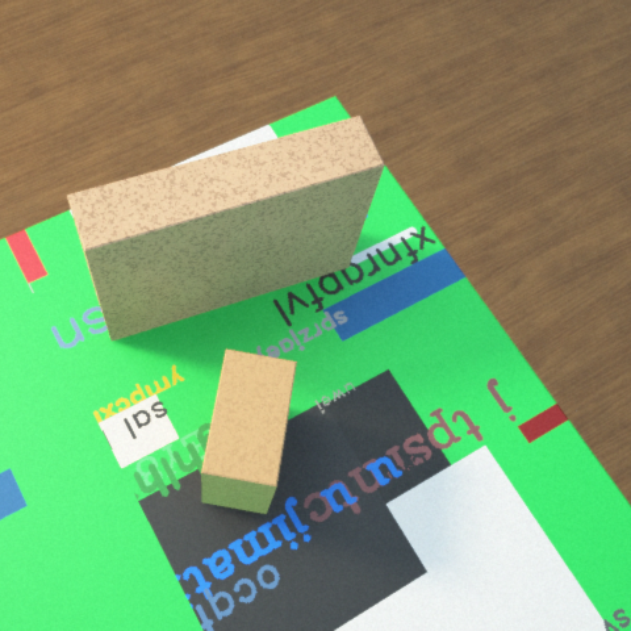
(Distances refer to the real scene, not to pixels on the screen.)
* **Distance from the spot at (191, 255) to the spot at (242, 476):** 12.7 cm
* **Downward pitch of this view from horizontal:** 65°
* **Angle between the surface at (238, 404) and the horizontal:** 0°
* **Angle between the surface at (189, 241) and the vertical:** 0°
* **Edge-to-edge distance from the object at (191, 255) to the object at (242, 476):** 5.7 cm
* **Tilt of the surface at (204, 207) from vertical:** 89°
